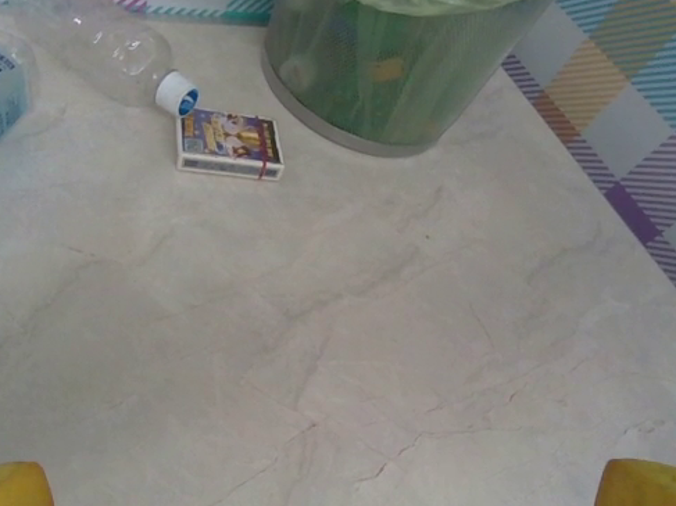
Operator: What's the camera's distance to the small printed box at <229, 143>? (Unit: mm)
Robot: 454 millimetres
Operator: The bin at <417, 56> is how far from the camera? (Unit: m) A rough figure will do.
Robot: 0.45 metres
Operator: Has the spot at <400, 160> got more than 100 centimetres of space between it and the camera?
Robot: no
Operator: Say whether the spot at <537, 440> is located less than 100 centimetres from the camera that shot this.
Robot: yes
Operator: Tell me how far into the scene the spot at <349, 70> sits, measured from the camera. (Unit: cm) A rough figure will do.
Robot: 48 centimetres
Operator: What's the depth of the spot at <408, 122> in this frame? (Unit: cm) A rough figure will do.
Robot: 52 centimetres
